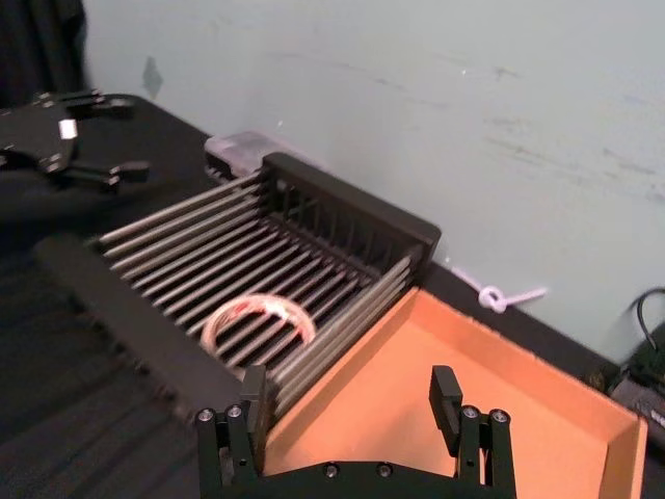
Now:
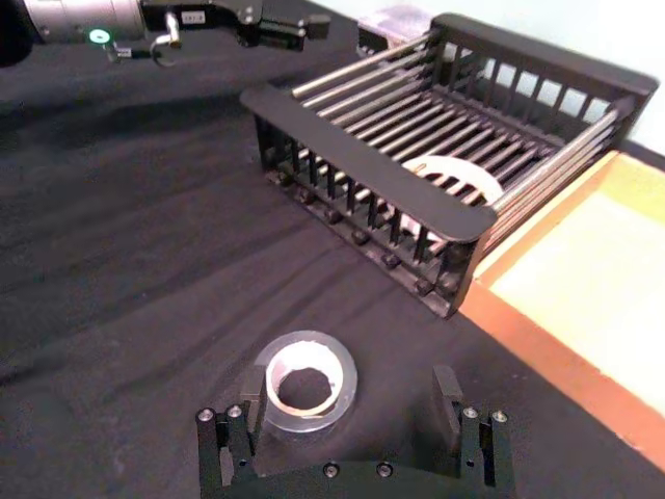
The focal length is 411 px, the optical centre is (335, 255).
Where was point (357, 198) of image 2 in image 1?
hidden
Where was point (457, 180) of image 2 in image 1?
[278, 318]
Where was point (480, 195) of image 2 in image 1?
[298, 335]
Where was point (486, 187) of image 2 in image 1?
[304, 326]
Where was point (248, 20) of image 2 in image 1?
[53, 168]
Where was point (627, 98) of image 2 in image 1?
[417, 246]
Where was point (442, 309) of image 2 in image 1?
hidden
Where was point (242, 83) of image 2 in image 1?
[77, 203]
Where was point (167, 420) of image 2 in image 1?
out of view
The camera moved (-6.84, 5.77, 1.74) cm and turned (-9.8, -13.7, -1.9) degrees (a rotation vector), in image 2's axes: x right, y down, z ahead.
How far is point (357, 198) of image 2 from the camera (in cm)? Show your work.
Match in image 1: hidden, so can't triangulate
Depth ≈ 34.4 cm
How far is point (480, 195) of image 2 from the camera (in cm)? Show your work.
Match in image 1: (298, 335)
Lens distortion: small
Without the rotation = (298, 335) rotated by (9.8, 13.7, 1.9) degrees = (395, 264)
Disparity in x = 395 - 480 = -85 px
Pixels from centre = 395 - 335 = 60 px
Depth = (focal length × move right - pixels from centre × move ahead) / disparity = (411 × (-6.84) - 60 × 1.74) / (-85) = (-2811.24 - 104.4) / (-85) = -2915.64 / (-85) = 34.3 cm
